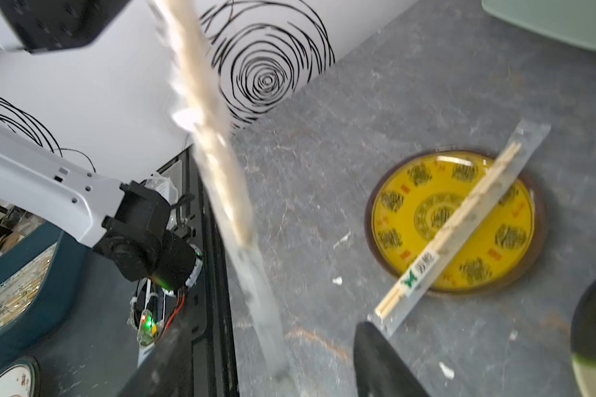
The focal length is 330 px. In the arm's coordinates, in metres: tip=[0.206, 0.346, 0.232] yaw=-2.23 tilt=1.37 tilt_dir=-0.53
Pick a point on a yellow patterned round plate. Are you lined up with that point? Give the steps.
Yellow patterned round plate: pixel (423, 189)
Where the gripper would land if it went straight down: below the image
Offset right in the image: about 0.059 m
Offset up in the image: about 0.204 m
Image right, in the arm's axes = (cos(yaw), sin(yaw)) = (cos(-2.23), sin(-2.23)) = (-0.612, -0.790)
Image up, in the arm's axes = (-sin(yaw), cos(yaw)) = (0.790, -0.612)
Move = offset right * image right + offset up * image up = 0.059 * (-0.612, -0.790) + 0.204 * (0.790, -0.612) = (0.125, -0.171) m
Target = tip + move = (0.206, 0.346) + (0.125, -0.171) = (0.331, 0.175) m
Distance to move = sqrt(0.125^2 + (-0.171)^2) = 0.212 m
Lined up (within 0.02 m)? 0.212 >= 0.02, so no
